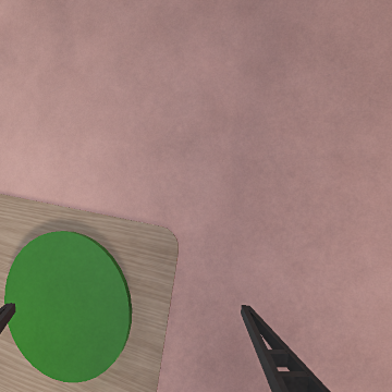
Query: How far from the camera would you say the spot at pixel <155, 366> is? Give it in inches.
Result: Its depth is about 7.2 inches.
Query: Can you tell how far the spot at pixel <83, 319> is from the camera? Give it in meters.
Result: Looks like 0.190 meters.
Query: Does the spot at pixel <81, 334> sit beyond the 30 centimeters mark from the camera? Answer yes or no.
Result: No
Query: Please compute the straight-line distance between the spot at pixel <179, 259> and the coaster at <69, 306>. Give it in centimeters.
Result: Roughly 8.0 centimeters.
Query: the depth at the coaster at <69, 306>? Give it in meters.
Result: Roughly 0.192 meters from the viewpoint.
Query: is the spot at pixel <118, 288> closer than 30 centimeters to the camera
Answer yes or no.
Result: Yes
